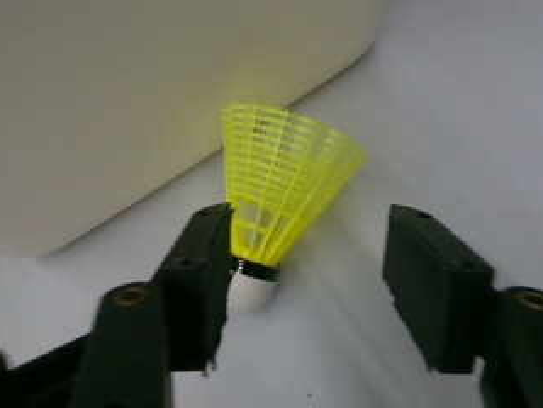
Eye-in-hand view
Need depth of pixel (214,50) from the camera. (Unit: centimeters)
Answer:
Roughly 14.1 cm from the viewpoint.
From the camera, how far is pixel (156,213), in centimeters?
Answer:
19.8 cm.
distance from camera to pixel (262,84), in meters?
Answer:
0.170 m or so.
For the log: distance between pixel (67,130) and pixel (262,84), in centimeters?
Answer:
About 8.4 cm apart.
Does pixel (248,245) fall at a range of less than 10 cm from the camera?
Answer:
nope
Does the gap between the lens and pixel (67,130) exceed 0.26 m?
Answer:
nope
